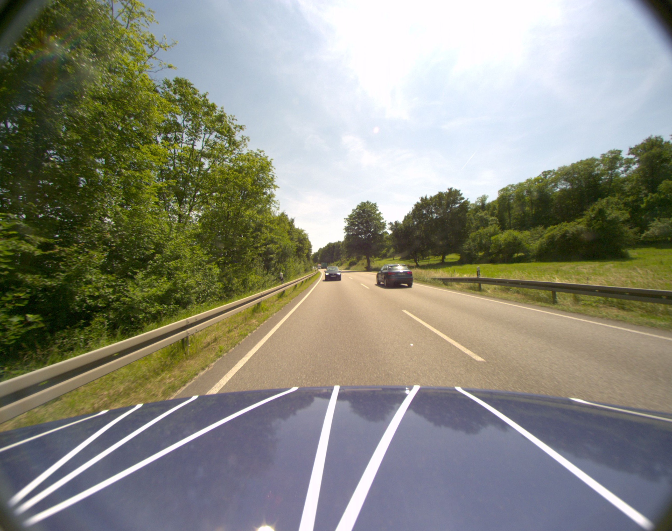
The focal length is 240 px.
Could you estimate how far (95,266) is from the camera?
5091mm

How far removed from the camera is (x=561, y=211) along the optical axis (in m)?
76.4

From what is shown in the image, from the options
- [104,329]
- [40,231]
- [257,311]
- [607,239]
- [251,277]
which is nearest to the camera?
[40,231]

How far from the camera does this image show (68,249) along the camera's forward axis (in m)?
5.02

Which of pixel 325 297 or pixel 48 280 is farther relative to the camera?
pixel 325 297

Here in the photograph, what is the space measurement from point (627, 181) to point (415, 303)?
91.3m

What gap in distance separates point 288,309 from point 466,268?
1487 inches

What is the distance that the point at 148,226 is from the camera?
7401 millimetres

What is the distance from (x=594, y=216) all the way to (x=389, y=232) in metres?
37.5

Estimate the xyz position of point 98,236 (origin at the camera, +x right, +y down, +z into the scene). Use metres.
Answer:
(-5.74, -0.77, 5.67)

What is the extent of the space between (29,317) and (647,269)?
126ft

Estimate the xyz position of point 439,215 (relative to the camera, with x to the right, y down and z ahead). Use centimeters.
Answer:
(2326, -1197, 5383)

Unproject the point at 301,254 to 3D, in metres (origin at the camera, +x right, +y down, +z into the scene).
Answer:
(-7.18, -2.73, 47.18)

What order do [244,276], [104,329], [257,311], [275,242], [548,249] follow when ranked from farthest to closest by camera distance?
[548,249]
[275,242]
[244,276]
[257,311]
[104,329]

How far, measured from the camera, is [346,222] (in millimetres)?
64834

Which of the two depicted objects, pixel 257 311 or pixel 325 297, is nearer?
pixel 257 311

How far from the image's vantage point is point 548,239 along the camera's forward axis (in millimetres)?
38231

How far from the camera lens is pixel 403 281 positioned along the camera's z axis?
12.6m

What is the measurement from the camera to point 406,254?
62723mm

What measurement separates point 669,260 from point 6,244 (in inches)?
1877

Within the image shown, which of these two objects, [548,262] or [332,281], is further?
[548,262]

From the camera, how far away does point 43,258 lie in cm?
495

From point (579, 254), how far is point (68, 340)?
5254 centimetres
